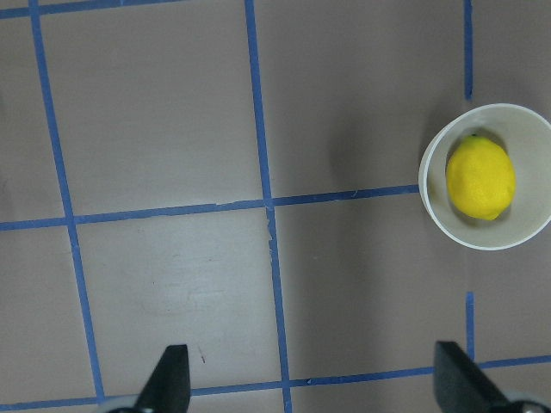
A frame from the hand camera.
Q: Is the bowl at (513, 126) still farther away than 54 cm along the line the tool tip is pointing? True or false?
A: false
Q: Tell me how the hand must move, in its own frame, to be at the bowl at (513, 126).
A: 237 mm to the right; 113 mm up; 281 mm forward
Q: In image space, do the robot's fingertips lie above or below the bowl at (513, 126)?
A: below
